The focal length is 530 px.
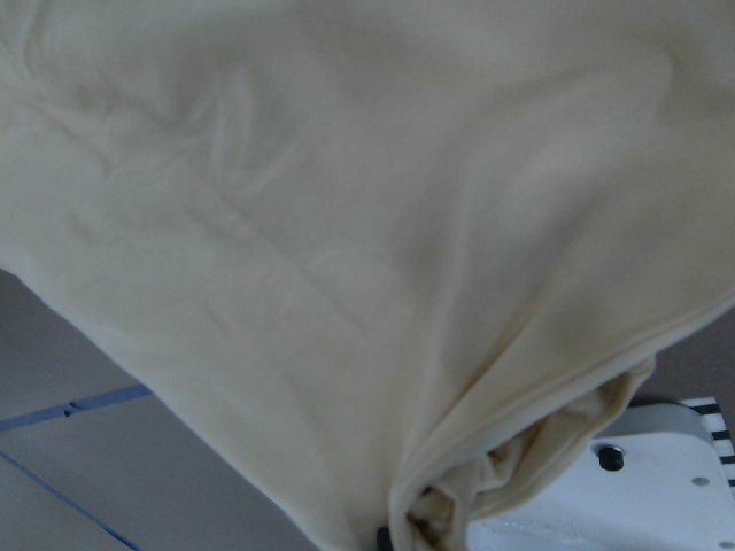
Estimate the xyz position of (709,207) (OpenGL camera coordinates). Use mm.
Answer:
(103, 20, -160)

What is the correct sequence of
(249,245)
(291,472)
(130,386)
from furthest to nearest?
(130,386) > (249,245) > (291,472)

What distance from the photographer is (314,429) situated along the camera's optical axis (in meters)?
0.195

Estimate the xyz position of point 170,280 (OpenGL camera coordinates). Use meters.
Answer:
(-0.084, -0.003, -0.224)

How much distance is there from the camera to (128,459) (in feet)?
1.289

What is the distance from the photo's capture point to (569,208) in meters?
0.172

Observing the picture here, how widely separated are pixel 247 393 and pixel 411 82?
0.132 meters

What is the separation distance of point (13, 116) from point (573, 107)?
0.220 metres

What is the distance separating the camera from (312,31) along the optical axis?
0.558ft

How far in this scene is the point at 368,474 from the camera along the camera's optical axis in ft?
0.577

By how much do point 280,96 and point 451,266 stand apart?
3.32 inches

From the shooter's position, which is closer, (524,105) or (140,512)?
(524,105)

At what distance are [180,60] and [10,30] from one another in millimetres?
74

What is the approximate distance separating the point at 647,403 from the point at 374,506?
13.1 cm

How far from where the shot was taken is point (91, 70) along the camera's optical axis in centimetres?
20.1

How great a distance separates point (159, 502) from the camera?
0.430m

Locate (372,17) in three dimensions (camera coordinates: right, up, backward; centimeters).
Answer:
(0.1, 7.8, -16.1)

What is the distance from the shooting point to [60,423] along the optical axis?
38.2 centimetres

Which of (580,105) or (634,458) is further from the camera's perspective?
(634,458)

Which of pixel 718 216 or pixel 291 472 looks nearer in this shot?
pixel 718 216

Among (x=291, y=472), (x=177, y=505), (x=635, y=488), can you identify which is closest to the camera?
(x=291, y=472)

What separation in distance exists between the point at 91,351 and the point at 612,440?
281 mm

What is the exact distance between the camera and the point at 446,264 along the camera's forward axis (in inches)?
7.42
